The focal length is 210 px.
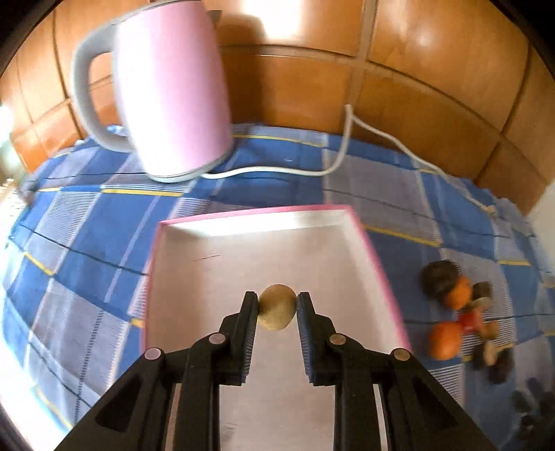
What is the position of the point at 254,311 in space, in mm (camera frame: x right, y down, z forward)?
(-10, 34, 100)

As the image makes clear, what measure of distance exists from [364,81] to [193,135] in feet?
0.97

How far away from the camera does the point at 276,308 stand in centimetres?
11.0

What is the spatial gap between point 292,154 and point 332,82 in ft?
0.53

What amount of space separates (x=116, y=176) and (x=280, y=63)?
13.17 inches

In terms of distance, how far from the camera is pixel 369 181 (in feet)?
0.91

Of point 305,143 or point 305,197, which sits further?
point 305,143

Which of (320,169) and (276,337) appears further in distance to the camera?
(320,169)

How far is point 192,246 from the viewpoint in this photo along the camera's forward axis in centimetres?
19.4

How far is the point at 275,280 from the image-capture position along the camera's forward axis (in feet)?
0.59

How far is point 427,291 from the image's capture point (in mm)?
182

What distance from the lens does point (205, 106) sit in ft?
0.66

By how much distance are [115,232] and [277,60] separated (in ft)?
1.18

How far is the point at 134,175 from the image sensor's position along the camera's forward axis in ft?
0.88

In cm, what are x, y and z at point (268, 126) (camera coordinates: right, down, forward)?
(-1.3, -20.3, 33.8)

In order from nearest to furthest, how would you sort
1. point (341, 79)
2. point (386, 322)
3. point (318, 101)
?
point (386, 322), point (341, 79), point (318, 101)

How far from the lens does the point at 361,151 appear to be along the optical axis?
31.9 centimetres
